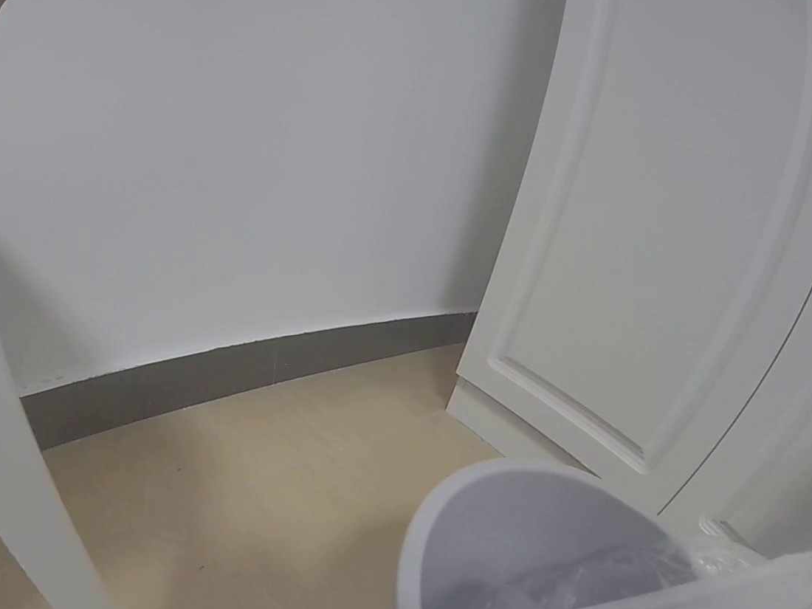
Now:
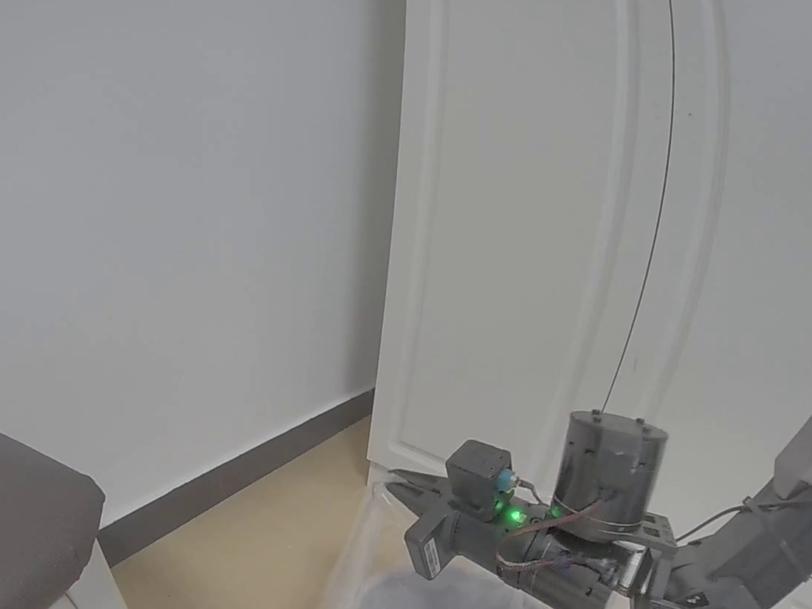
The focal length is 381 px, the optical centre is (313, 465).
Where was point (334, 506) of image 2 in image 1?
[404, 421]
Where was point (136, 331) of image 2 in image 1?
[216, 133]
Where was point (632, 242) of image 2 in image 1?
out of view
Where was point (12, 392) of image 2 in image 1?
[47, 165]
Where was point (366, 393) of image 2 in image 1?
[465, 315]
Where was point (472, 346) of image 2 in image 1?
[629, 248]
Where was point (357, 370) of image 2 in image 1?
[457, 292]
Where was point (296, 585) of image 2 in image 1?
[340, 495]
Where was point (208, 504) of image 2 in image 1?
[256, 382]
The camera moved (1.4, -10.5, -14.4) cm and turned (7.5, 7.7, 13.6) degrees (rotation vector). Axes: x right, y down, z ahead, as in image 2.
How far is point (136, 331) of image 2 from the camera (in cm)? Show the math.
In image 1: (216, 133)
Lens distortion: too large to triangulate
Depth ≈ 52.9 cm
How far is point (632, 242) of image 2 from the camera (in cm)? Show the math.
In image 1: out of view, so can't triangulate
Depth ≈ 35.1 cm
